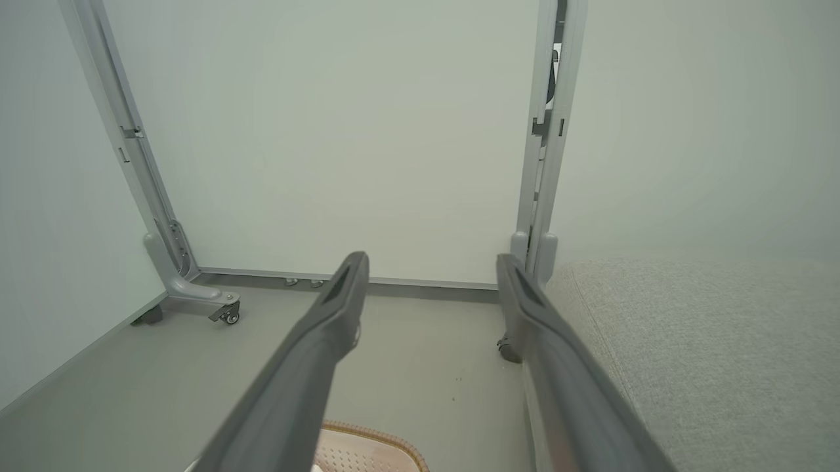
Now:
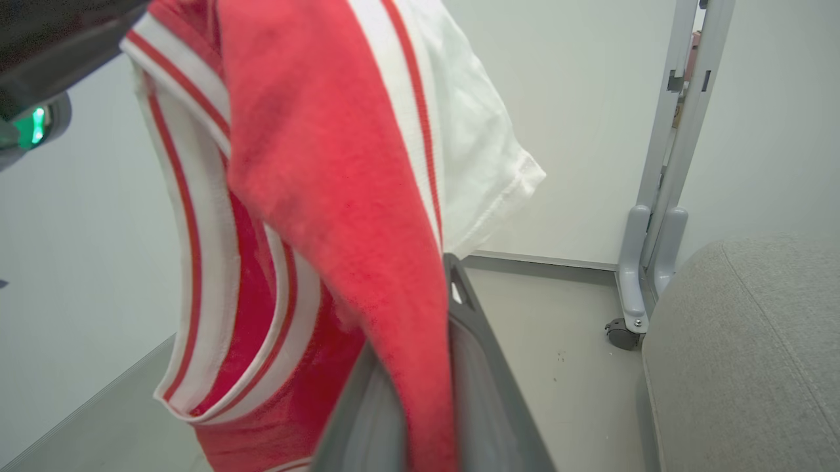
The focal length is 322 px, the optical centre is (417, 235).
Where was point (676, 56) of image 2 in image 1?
[537, 106]
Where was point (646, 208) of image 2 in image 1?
[524, 234]
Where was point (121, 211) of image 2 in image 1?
out of view
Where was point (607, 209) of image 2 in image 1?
[493, 235]
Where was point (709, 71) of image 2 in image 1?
[562, 119]
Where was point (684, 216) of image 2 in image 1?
[554, 240]
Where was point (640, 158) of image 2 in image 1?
[516, 191]
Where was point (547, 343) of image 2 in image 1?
[447, 365]
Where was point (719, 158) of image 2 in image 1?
[576, 191]
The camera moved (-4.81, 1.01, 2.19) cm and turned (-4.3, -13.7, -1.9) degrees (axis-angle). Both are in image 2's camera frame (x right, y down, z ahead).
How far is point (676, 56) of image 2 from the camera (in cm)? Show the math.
Same point in image 1: (537, 106)
Lens distortion: too large to triangulate
Depth ≈ 54.0 cm
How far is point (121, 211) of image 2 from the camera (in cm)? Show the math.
Same point in image 1: out of view, so can't triangulate
Depth ≈ 61.1 cm
